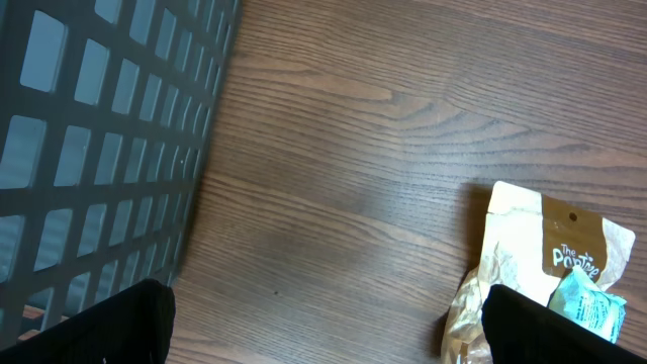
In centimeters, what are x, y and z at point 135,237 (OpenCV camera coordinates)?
(-12.1, 3.5, 20.8)

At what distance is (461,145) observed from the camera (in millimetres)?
306

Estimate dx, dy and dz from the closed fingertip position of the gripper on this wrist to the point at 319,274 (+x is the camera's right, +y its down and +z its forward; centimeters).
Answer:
(-0.4, 5.5, 22.3)

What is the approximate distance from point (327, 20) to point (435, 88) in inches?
4.78

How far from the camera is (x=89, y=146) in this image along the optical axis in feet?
0.484

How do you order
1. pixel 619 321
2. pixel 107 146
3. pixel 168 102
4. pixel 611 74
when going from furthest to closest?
pixel 611 74
pixel 619 321
pixel 168 102
pixel 107 146

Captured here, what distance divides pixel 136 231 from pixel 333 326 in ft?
0.662

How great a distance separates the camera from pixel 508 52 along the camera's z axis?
302 mm

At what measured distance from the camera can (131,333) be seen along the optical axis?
8.0 cm

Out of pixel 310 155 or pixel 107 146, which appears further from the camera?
pixel 310 155

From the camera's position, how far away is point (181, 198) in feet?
0.898

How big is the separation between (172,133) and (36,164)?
108mm

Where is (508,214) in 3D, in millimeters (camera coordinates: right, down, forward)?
(147, 24, 261)

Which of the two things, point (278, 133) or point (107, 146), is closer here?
point (107, 146)

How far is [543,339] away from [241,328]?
30.6 centimetres

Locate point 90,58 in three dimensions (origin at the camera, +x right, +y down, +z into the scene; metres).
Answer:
(-0.098, -0.052, 0.137)

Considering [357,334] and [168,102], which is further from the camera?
[357,334]

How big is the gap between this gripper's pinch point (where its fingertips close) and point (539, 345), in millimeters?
54

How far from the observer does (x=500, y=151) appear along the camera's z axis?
30.4 cm

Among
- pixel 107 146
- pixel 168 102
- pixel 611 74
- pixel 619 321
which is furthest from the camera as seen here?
pixel 611 74

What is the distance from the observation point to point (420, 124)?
309 mm

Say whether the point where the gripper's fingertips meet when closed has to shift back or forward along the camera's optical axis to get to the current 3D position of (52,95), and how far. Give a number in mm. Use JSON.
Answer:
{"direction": "forward", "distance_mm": 27}

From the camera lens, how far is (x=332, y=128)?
1.031 ft

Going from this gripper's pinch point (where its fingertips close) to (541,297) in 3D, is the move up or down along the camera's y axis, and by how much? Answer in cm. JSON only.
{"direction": "down", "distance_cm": 5.3}

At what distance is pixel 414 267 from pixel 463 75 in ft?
0.611

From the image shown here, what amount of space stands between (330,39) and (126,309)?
0.294m

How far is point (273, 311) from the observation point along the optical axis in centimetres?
32.2
